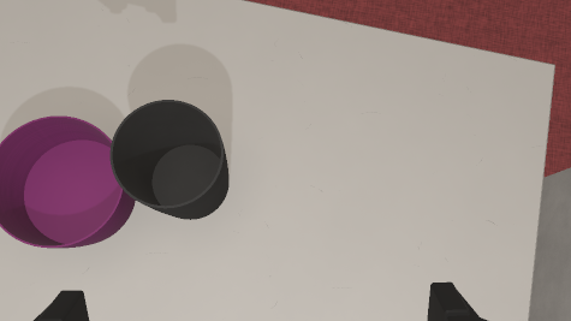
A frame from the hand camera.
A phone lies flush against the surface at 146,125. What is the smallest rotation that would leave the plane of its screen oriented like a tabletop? 88°
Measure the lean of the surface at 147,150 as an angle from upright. 3°
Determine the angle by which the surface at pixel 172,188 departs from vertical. 90°
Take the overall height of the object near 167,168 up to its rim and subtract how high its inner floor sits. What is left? 3.7 in
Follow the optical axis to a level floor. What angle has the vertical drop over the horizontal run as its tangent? 76°
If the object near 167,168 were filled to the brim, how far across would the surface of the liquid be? 2.8 in
